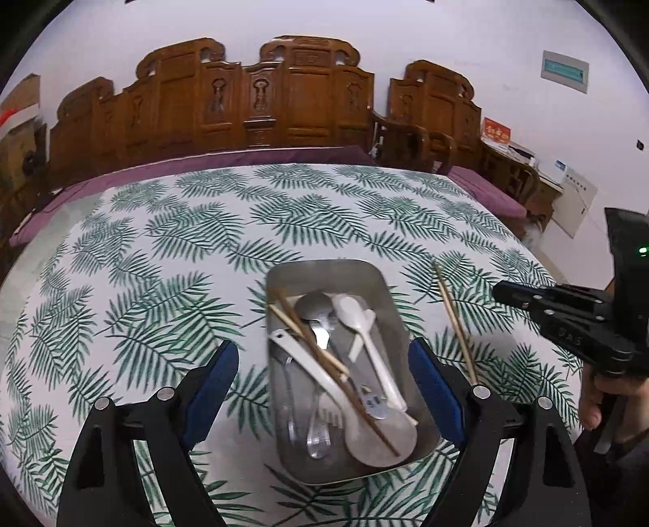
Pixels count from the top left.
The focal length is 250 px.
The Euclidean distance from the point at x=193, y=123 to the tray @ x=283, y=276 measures 47.8 inches.
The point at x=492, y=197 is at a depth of 37.0 inches.
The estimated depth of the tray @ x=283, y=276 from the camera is 10.5 inches.
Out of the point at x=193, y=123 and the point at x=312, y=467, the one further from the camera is the point at x=193, y=123.
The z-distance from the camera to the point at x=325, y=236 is 15.3 inches.
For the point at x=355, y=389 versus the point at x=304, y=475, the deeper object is the point at x=355, y=389.
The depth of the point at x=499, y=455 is 6.3 inches.
